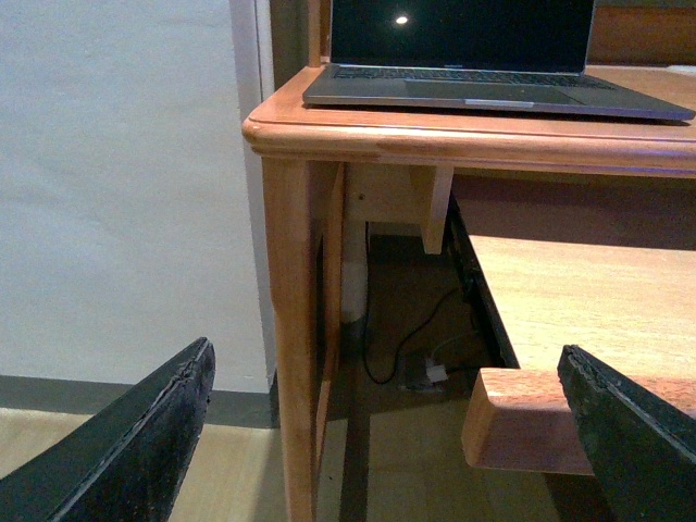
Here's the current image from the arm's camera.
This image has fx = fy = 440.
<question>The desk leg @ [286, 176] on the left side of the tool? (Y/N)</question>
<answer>Y</answer>
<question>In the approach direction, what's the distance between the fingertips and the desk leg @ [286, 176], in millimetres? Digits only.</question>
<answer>243</answer>
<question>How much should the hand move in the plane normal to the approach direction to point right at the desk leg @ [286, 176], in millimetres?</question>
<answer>left: 55 and down: 36</answer>
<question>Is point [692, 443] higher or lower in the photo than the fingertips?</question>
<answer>lower</answer>
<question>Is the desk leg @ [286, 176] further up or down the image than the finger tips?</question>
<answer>up</answer>
